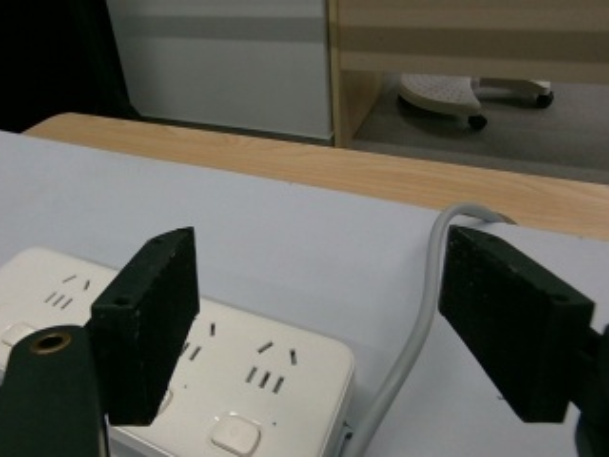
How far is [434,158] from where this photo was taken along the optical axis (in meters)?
1.45

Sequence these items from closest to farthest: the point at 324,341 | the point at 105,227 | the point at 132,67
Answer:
the point at 324,341
the point at 105,227
the point at 132,67

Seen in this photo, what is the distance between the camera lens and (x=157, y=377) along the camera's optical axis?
76mm

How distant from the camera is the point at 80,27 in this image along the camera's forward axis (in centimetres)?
102.7

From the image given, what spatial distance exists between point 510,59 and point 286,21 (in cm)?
66.1

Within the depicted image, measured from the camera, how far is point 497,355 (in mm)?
84

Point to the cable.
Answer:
(421, 322)

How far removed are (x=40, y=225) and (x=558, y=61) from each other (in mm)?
1296

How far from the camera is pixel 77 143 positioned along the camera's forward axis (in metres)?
0.46

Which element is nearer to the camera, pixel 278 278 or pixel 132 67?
pixel 278 278

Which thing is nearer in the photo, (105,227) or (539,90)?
(105,227)

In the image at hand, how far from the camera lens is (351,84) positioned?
1476 mm

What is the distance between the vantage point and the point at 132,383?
0.07 meters

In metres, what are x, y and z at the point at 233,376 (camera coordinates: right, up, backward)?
(-0.030, -0.062, -0.173)

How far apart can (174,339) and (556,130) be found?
5.828 feet

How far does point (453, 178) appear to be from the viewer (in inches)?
14.02

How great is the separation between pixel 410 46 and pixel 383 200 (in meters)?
1.09

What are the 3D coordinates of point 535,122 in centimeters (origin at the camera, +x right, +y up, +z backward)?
(87.3, 40.0, -160.3)
